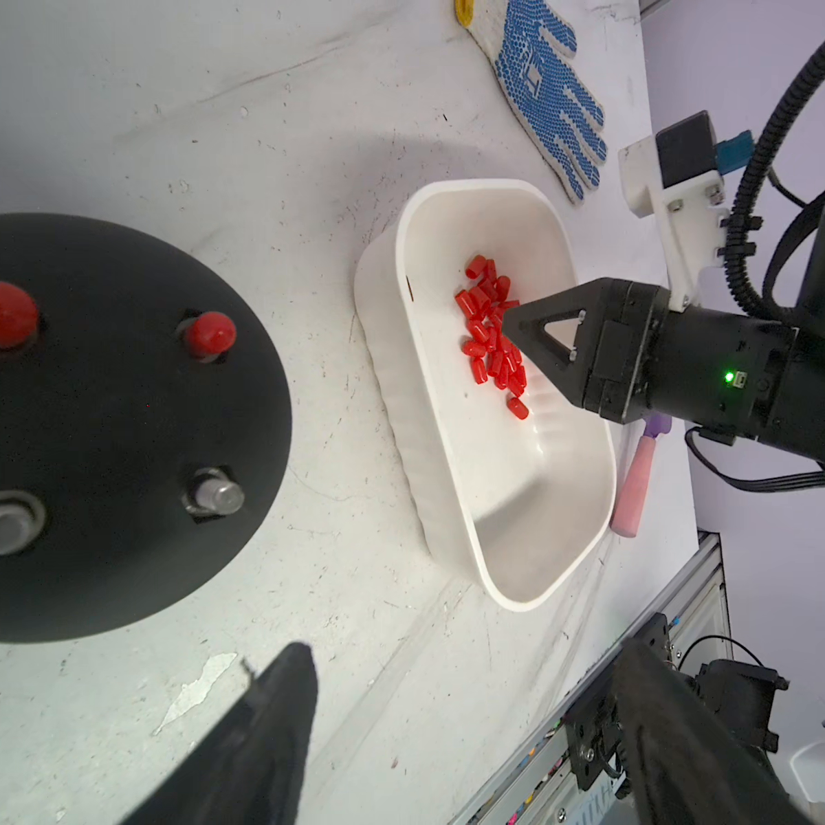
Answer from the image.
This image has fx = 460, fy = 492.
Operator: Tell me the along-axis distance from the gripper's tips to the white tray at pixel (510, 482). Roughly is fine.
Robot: Projected onto the approach axis, the distance from the fingertips to the white tray at pixel (510, 482) comes to 25 cm.
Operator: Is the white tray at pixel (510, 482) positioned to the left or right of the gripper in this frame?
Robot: The white tray at pixel (510, 482) lies to the gripper's right.
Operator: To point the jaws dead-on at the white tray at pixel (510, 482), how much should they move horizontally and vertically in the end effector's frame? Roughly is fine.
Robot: To center the white tray at pixel (510, 482) on the tool axis, the gripper moves 3 cm to the right and 13 cm down.
